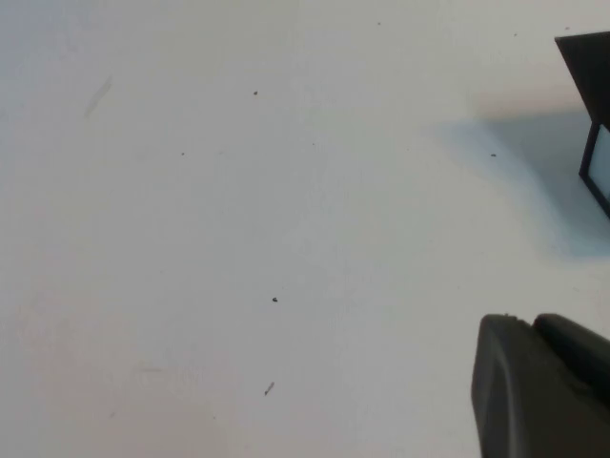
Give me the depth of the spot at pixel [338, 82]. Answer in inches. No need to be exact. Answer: 20 in
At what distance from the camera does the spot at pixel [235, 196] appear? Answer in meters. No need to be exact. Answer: 0.41 m
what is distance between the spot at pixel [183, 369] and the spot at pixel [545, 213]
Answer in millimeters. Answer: 232 mm
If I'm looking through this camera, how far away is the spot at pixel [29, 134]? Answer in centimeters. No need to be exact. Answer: 52 cm
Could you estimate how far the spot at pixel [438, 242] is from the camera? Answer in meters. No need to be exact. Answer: 0.35 m
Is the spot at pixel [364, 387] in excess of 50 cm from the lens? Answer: nope
